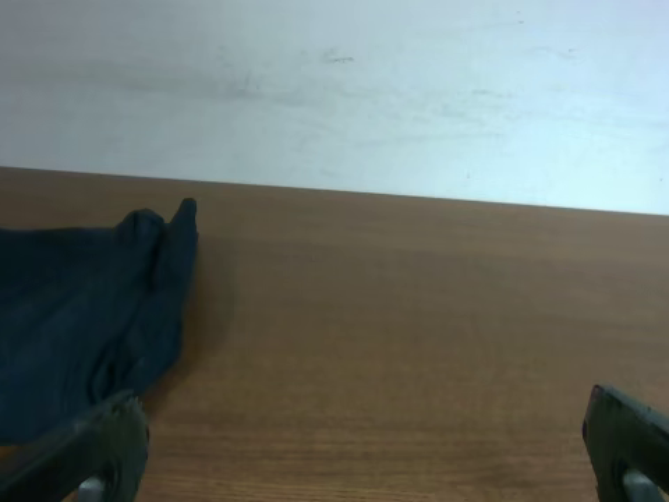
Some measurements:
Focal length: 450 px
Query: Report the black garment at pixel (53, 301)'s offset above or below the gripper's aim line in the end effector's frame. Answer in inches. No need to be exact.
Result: Down 4 inches.
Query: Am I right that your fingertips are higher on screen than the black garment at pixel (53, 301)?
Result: No.
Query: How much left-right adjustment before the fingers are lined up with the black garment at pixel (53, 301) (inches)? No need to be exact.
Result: Left 9 inches.
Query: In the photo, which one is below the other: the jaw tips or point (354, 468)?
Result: Point (354, 468).
